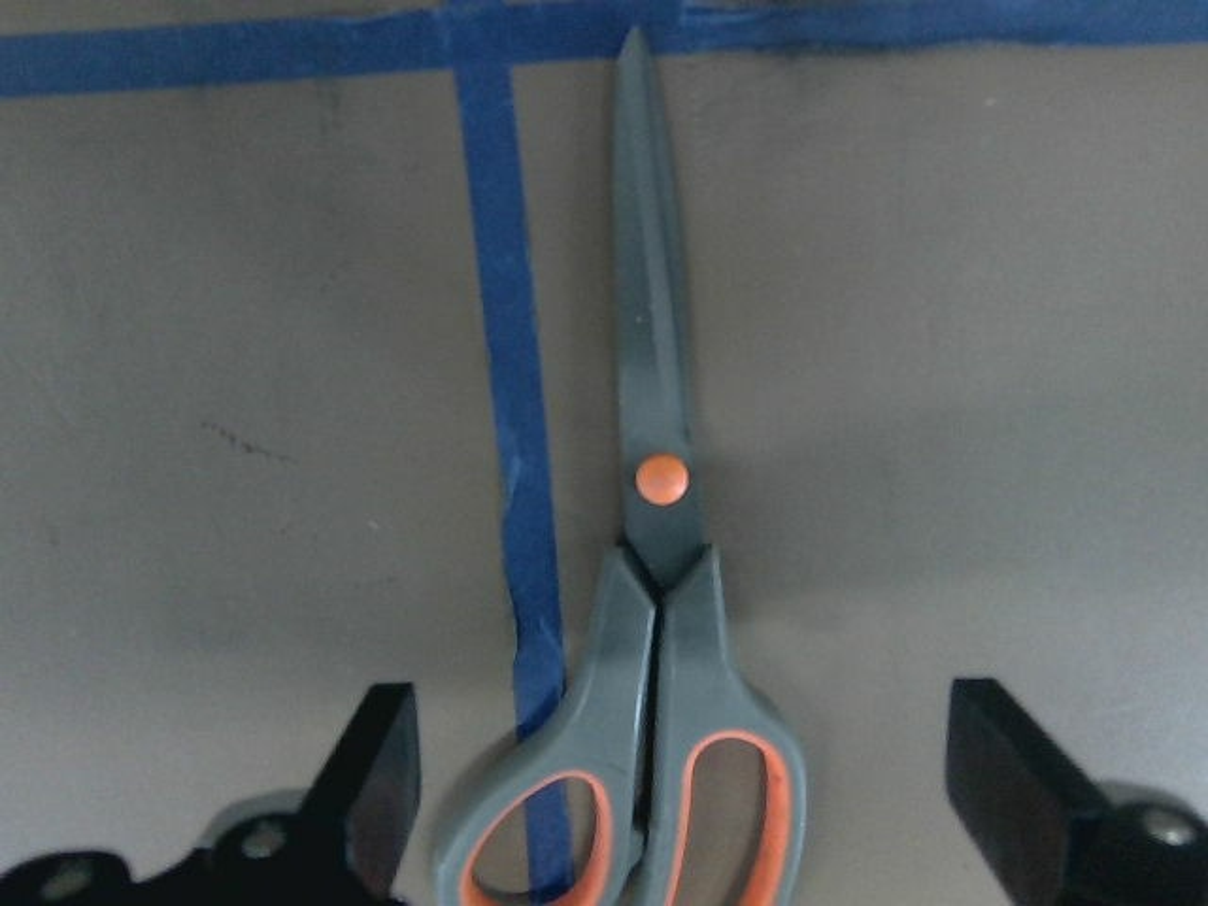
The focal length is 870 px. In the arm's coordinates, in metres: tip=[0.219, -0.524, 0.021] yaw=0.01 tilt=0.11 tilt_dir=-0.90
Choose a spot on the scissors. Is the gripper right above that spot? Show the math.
Scissors: pixel (655, 646)
Where the gripper would land: (662, 715)
Gap right in the image ≈ -0.001 m
Gap up in the image ≈ 0.014 m
Image right, in the arm's axes = (cos(yaw), sin(yaw)) = (cos(0.01), sin(0.01)) = (1.000, 0.010)
Image up, in the arm's axes = (-sin(yaw), cos(yaw)) = (-0.010, 1.000)
Move = gap right × image right + gap up × image up = -0.001 × (1.000, 0.010) + 0.014 × (-0.010, 1.000) = (-0.001, 0.014) m
Target = tip + move = (0.219, -0.524) + (-0.001, 0.014) = (0.218, -0.510) m
Distance to move = √((-0.001)² + 0.014²) = 0.014 m
Lined up (within 0.02 m)? 0.014 < 0.02, so yes
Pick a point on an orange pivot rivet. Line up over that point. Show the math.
Orange pivot rivet: pixel (661, 482)
Where the gripper would land: (662, 715)
Gap right in the image ≈ -0.001 m
Gap up in the image ≈ 0.049 m
Image right, in the arm's axes = (cos(yaw), sin(yaw)) = (cos(0.01), sin(0.01)) = (1.000, 0.010)
Image up, in the arm's axes = (-sin(yaw), cos(yaw)) = (-0.010, 1.000)
Move = gap right × image right + gap up × image up = -0.001 × (1.000, 0.010) + 0.049 × (-0.010, 1.000) = (-0.001, 0.049) m
Target = tip + move = (0.219, -0.524) + (-0.001, 0.049) = (0.218, -0.475) m
Distance to move = √((-0.001)² + 0.049²) = 0.049 m
Lined up before the move (within 0.02 m)? 0.049 ≥ 0.02, so no
